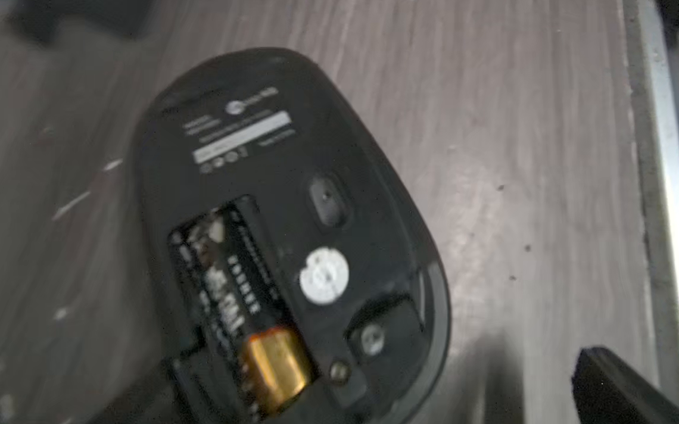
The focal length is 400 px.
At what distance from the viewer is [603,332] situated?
0.400ft

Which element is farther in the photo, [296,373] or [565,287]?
[565,287]

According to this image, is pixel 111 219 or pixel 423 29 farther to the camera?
pixel 423 29

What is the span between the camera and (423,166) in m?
0.127

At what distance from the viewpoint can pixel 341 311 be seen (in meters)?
0.089

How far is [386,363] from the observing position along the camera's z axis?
0.089 meters

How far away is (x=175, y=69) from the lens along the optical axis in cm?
12.5

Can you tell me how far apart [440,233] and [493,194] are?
23 millimetres

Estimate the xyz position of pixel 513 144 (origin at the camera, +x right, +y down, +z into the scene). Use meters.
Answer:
(0.061, -0.022, 0.132)

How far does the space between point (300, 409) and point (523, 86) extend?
121 millimetres

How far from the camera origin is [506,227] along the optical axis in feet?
0.412

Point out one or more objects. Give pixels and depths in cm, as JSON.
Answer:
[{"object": "grey table", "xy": [479, 52], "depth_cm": 13.9}, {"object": "battery", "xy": [243, 299], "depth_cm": 9.2}, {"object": "black mouse", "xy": [282, 174], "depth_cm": 9.5}]

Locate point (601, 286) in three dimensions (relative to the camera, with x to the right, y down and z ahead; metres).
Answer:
(0.084, 0.022, 0.125)

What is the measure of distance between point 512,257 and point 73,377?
0.391 ft

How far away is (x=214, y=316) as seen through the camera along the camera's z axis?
0.092m

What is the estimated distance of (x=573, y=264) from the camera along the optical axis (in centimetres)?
12.6

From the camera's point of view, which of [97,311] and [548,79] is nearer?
[97,311]

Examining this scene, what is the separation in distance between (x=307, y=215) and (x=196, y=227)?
0.98 inches
